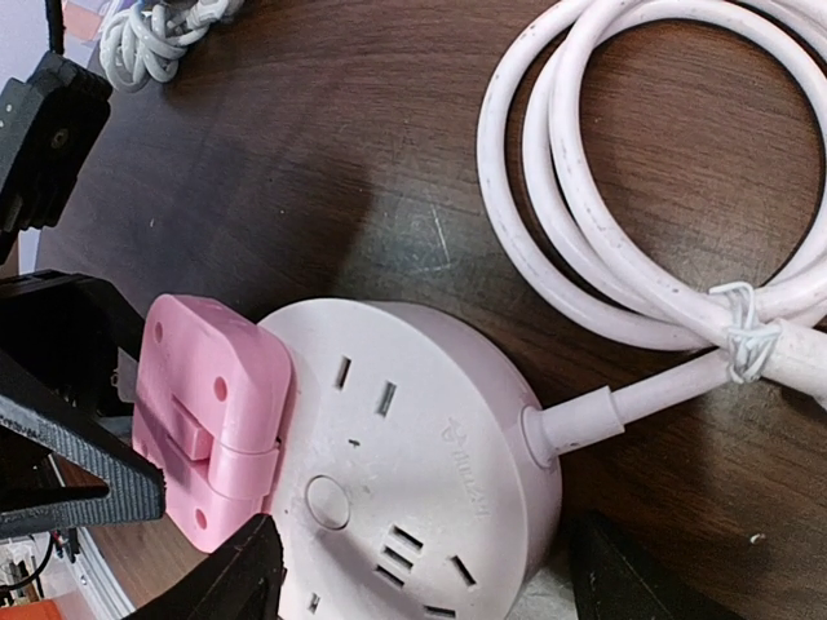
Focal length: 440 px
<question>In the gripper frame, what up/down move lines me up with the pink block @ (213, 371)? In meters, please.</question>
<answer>up: 0.035</answer>
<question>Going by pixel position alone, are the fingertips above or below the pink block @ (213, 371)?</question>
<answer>below</answer>
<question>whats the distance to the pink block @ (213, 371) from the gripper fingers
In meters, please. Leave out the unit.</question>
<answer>0.064</answer>
